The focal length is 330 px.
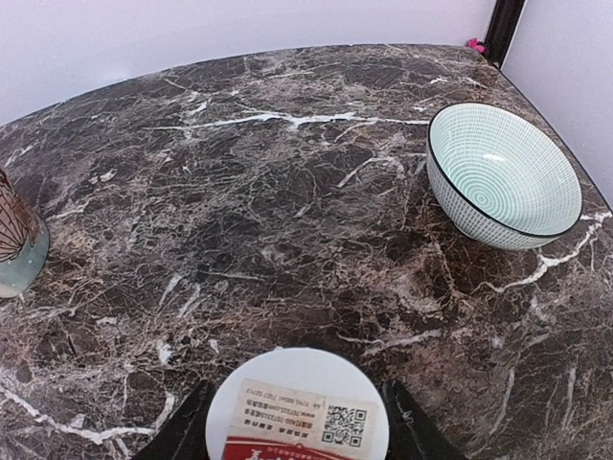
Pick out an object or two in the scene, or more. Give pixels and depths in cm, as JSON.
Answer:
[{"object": "cream mug", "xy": [17, 244], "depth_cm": 17.2}, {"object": "dark marble table", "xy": [287, 220], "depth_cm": 21.8}, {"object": "white bottle", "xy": [299, 417], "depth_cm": 6.0}]

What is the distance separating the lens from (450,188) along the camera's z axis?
15.8cm

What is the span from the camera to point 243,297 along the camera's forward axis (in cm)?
18.9

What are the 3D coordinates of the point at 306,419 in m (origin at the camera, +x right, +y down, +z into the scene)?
(0.002, 0.039, 0.060)

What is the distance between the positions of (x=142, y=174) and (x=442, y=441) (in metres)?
0.263

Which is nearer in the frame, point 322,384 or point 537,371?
point 322,384

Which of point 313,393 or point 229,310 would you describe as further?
point 229,310

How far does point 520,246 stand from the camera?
0.500 ft

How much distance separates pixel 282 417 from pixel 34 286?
23.6cm

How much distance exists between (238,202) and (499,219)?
185 mm

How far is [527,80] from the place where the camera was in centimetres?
37.4

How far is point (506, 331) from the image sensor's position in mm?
169

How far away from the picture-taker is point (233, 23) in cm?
34.1

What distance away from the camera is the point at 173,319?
18.1 centimetres

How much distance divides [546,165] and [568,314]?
0.348ft

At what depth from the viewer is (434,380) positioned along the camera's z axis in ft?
0.518

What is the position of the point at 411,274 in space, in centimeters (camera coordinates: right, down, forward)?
(7.0, 2.7, 19.4)

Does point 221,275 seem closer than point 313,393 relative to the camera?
No
